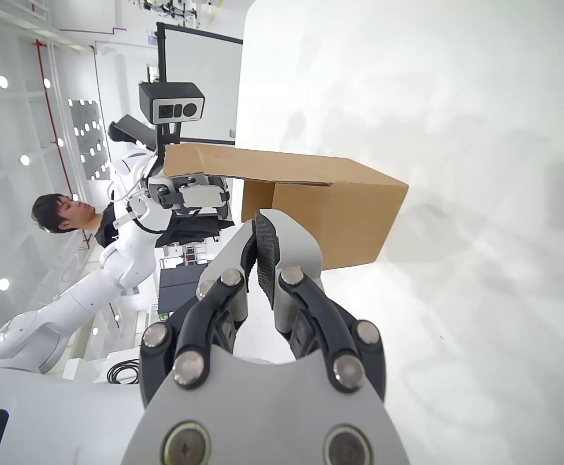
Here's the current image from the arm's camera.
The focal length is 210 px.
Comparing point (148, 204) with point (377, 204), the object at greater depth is point (148, 204).
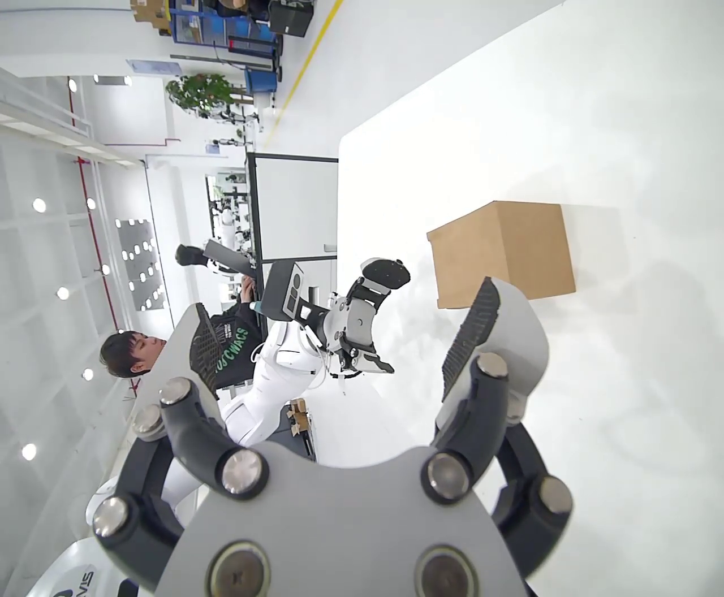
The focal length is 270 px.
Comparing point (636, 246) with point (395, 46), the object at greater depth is point (395, 46).
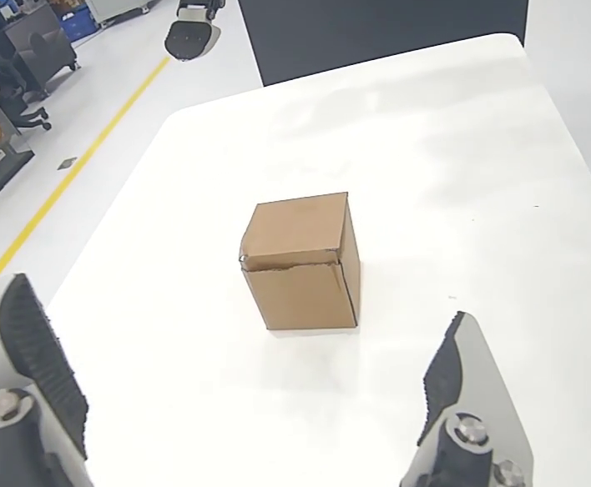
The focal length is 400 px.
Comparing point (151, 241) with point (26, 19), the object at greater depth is point (26, 19).
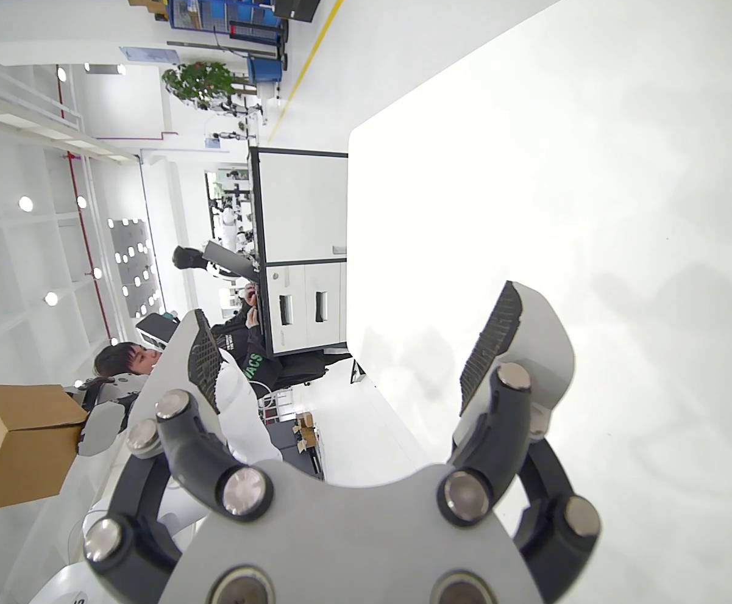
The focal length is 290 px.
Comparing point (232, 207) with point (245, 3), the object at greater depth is point (245, 3).
